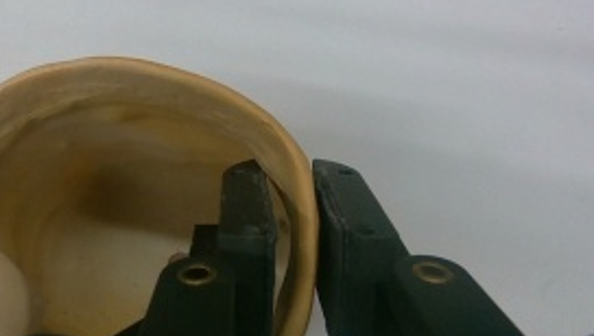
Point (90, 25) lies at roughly 21 cm from the camera.
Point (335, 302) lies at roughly 8 cm from the camera.
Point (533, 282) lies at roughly 17 cm from the camera.
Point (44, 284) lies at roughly 13 cm from the camera.
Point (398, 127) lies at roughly 19 cm from the camera.
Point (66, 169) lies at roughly 13 cm from the camera.
